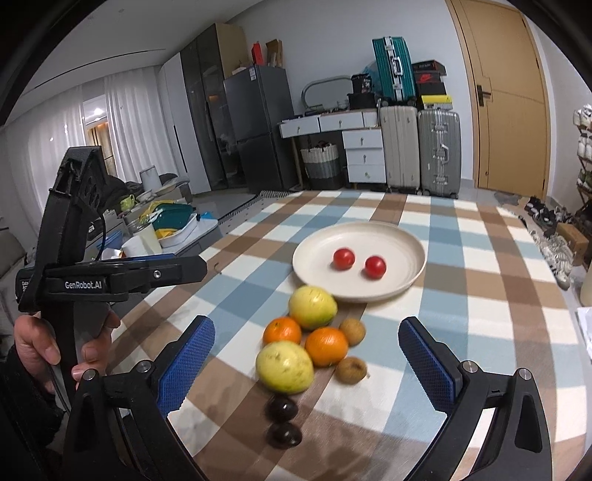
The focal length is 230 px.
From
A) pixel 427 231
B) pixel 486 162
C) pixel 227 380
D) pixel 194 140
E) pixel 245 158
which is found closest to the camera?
pixel 227 380

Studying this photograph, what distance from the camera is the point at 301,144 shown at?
7.292ft

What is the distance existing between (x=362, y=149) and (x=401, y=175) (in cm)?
39.4

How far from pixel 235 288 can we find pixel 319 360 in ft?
0.653

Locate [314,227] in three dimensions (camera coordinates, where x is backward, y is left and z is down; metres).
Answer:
(-0.480, -0.017, -0.062)

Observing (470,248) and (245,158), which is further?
(245,158)

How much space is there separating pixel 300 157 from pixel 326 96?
73.8cm

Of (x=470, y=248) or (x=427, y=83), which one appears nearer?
(x=470, y=248)

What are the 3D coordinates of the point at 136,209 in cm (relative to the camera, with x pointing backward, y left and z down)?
(-107.0, 103.2, -28.6)

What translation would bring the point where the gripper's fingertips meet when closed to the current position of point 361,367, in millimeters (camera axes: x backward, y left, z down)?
(-48, -46, 61)

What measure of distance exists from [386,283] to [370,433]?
19.5cm

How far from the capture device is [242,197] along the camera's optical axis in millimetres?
2480

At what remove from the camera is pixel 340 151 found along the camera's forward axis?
6.626ft

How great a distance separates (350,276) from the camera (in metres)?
0.316

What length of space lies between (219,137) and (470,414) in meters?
3.077

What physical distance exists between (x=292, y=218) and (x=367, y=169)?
1541 mm

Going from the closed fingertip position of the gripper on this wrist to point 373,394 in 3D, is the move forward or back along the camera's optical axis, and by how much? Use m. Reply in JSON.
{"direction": "forward", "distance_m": 0.043}

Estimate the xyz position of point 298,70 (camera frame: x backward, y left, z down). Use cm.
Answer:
(-187.0, 8.9, -203.3)

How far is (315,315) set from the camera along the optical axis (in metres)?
0.227

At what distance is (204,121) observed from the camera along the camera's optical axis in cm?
236.0

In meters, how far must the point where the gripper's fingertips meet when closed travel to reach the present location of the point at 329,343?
0.077

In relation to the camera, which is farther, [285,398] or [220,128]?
[220,128]

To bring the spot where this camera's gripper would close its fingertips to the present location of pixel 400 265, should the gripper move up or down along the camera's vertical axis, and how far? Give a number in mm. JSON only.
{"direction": "up", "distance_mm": 23}

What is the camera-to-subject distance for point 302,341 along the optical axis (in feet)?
0.784

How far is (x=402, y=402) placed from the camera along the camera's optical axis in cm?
15.8

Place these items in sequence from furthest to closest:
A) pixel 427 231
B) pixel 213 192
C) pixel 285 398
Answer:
pixel 213 192 > pixel 427 231 > pixel 285 398

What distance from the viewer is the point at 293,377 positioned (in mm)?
166
